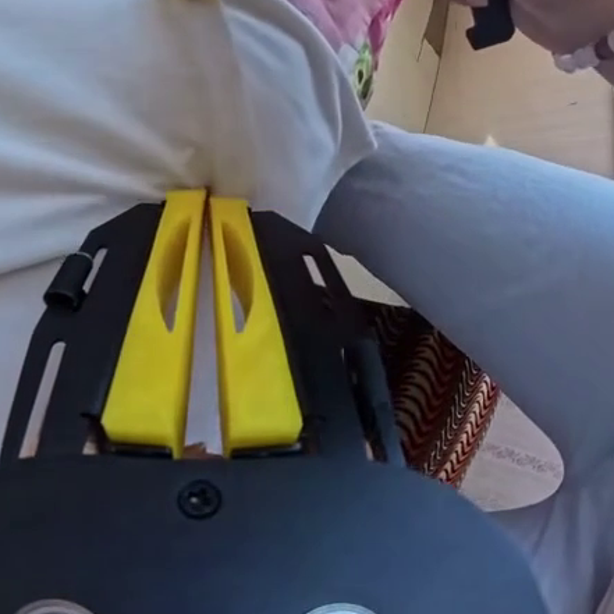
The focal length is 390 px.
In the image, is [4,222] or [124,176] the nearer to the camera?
[4,222]

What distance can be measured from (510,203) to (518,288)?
0.206ft

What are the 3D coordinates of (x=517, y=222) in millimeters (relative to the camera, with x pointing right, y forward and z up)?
(160, 274, 53)

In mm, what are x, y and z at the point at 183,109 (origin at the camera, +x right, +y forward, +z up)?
(-52, 146, 83)

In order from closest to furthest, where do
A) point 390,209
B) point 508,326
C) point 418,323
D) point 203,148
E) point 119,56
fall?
point 119,56 < point 203,148 < point 508,326 < point 390,209 < point 418,323

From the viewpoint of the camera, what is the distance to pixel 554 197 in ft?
0.865

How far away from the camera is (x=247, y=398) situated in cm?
7.3

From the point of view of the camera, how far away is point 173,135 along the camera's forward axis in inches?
5.73

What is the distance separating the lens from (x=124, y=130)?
0.128 metres

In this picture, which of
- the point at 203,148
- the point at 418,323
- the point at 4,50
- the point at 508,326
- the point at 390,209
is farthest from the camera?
the point at 418,323

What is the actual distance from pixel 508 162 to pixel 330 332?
284mm

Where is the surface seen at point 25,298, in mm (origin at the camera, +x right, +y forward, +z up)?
(-102, 121, -3)

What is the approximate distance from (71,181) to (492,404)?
48.5 centimetres

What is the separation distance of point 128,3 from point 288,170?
4.65 inches

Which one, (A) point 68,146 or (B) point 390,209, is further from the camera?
(B) point 390,209

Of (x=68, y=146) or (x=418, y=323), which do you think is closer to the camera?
(x=68, y=146)

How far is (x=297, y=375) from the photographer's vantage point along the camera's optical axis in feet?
0.255

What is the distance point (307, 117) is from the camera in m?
0.202

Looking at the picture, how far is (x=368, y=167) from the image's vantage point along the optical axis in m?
0.339

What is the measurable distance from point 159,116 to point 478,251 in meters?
0.254

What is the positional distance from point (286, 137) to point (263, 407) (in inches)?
6.32

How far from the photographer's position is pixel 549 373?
0.268 metres

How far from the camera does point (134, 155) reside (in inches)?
5.28
